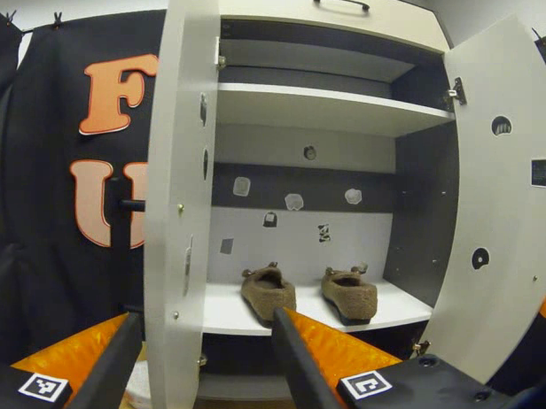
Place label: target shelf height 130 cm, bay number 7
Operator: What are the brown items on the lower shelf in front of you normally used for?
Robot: Wearing on the feet
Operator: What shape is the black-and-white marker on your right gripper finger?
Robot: Roughly square
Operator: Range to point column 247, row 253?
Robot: 29.8 in
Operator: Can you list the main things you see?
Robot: I see an open white cabinet with stickers in it, a pair of brown shoes, a black curtain with orange letters, and my orange and black gripper fingers.
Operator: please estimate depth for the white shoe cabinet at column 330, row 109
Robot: 21.1 in
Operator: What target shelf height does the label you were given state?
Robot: 130 cm
